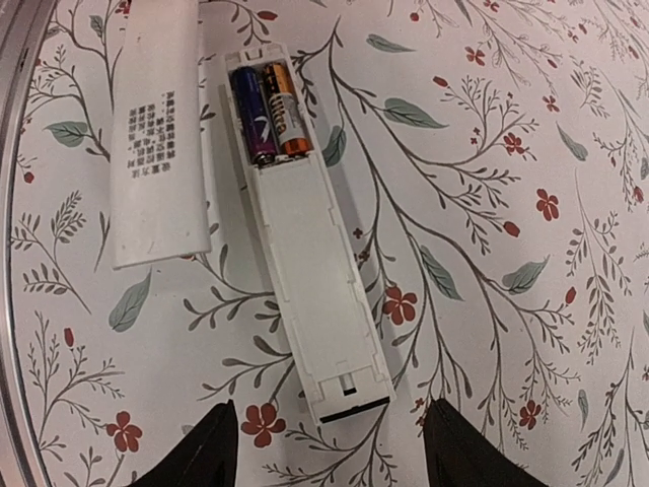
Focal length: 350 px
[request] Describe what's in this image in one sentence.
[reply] A white remote lies face down on a floral-patterned surface with its battery compartment exposed and two batteries inside, next to a detached white cover with printed text, with dark gripper fingers at the bottom edge.
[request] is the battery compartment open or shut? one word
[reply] Open
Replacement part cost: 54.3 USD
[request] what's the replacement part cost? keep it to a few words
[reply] 54.3 USD
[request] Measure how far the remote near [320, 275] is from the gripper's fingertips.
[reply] 46 mm
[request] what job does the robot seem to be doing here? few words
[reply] Changing or fitting remote batteries
